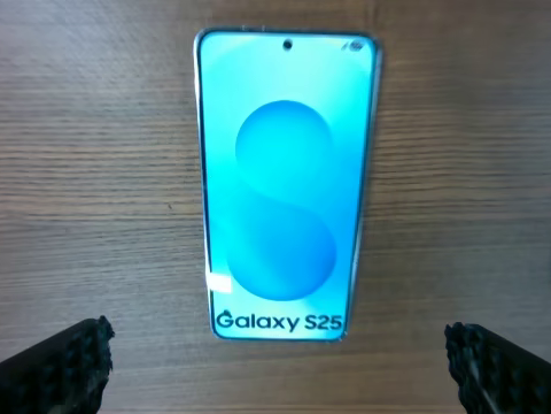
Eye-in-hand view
**Question:** How do the spot at pixel (x=246, y=41) and the spot at pixel (x=460, y=217) compare, which is closer to the camera?
**Answer:** The spot at pixel (x=246, y=41).

**Question:** Find the distance between the spot at pixel (x=366, y=176) and the spot at pixel (x=312, y=155). Give it in centimetres.
**Answer:** 2.9 centimeters.

**Question:** Taking depth into account, what's the distance between the spot at pixel (x=289, y=28) and the spot at pixel (x=370, y=101), in centimetres?
**Answer:** 4.2 centimeters.

